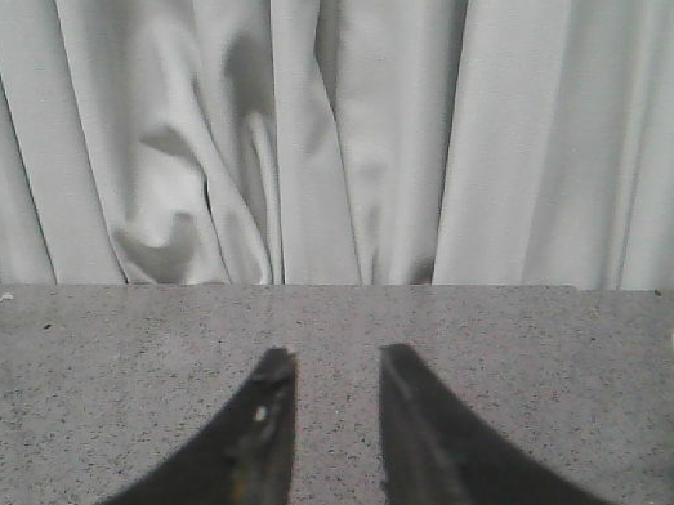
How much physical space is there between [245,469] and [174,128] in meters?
0.567

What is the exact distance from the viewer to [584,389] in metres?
0.478

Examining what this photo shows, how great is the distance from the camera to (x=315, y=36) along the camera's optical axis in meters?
0.559

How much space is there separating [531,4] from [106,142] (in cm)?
38.9

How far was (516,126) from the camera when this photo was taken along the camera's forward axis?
1.864 feet

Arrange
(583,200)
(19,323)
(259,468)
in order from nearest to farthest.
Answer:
(259,468) < (19,323) < (583,200)

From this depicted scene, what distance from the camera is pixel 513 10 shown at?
526 millimetres

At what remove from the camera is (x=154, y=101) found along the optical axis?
2.013 ft

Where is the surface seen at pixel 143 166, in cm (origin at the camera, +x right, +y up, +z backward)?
(-19.0, 8.4, -62.5)

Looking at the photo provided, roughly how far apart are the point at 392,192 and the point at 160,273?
0.247 meters

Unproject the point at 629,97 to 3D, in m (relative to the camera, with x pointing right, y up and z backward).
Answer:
(0.266, 0.142, -0.582)

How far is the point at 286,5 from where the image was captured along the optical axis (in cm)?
52.6

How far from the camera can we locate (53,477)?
392mm

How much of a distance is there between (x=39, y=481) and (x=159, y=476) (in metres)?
0.369

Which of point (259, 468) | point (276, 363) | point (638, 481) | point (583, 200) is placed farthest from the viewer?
point (583, 200)

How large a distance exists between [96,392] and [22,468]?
0.082 metres

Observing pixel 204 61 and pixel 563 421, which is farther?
pixel 204 61

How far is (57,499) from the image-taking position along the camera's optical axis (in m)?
0.375

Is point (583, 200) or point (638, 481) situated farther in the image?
point (583, 200)

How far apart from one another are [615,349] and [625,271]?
0.136 meters

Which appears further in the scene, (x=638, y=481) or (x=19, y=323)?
(x=19, y=323)

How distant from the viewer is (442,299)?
2.013 feet

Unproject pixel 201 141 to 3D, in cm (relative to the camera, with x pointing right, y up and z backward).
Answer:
(-12.9, 10.6, -60.4)
